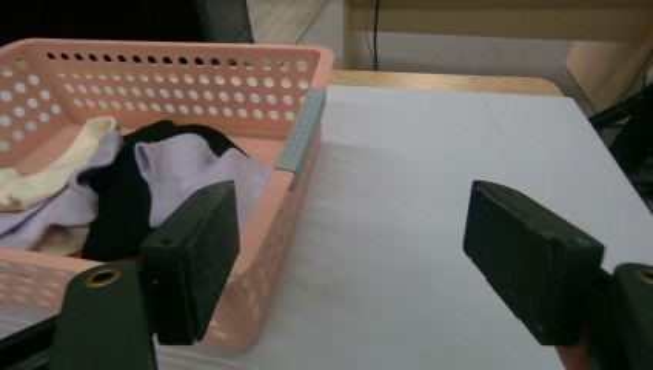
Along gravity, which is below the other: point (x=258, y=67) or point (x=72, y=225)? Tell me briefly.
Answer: Point (x=72, y=225) is lower.
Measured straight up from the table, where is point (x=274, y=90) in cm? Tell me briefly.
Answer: It's 4.9 centimeters up.
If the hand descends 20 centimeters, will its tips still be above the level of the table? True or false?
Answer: False
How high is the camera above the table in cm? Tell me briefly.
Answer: The camera is at 18.7 centimeters.
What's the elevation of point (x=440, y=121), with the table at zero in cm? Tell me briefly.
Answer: It's 0.0 centimeters up.
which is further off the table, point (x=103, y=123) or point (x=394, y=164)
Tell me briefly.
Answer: It's point (x=103, y=123).
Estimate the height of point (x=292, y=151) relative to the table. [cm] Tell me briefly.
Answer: It's 8.4 centimeters up.
